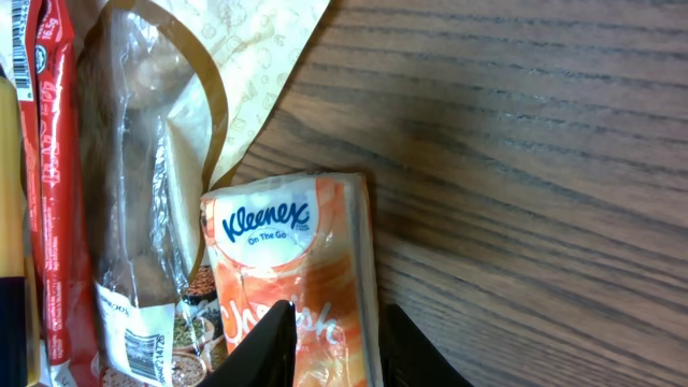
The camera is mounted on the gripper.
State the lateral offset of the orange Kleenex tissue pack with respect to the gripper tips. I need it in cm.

left 1.6

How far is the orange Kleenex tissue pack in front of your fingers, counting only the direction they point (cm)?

1.6

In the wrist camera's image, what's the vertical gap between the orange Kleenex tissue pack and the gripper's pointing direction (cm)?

up 2.1

